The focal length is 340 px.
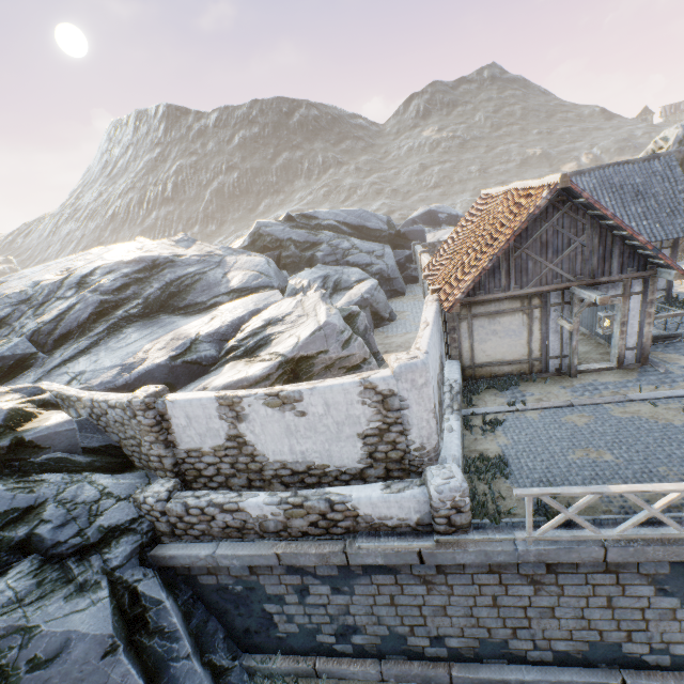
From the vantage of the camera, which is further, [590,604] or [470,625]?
[470,625]

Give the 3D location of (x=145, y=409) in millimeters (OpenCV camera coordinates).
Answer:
(-4348, 1505, 7582)

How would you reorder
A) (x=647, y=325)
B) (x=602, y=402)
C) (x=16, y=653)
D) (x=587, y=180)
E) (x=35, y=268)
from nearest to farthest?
1. (x=16, y=653)
2. (x=602, y=402)
3. (x=647, y=325)
4. (x=587, y=180)
5. (x=35, y=268)

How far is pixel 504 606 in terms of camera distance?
6676mm

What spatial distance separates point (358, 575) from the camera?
7082 millimetres

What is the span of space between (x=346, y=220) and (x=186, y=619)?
90.5 feet

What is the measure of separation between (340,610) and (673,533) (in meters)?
6.32

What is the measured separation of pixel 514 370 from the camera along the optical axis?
11.3 m

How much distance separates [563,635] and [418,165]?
285 ft

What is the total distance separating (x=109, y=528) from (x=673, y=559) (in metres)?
10.7

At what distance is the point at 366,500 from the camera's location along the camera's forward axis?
21.9ft

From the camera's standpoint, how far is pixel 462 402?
425 inches

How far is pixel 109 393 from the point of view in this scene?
355 inches

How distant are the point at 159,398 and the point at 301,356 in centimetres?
426

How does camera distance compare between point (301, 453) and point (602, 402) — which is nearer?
point (301, 453)

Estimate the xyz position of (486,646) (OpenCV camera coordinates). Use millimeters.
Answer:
(2926, 6144, 6910)

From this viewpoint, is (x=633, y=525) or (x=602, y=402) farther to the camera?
(x=602, y=402)

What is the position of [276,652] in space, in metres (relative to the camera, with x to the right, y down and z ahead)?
(-1.51, 7.11, 7.84)

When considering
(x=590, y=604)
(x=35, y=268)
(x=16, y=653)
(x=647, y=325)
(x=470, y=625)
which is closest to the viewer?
(x=16, y=653)

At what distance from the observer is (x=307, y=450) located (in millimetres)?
7586

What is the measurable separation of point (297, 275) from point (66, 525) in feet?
57.6

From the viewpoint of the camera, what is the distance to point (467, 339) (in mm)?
11164

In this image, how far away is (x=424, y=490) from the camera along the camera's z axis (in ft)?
21.3
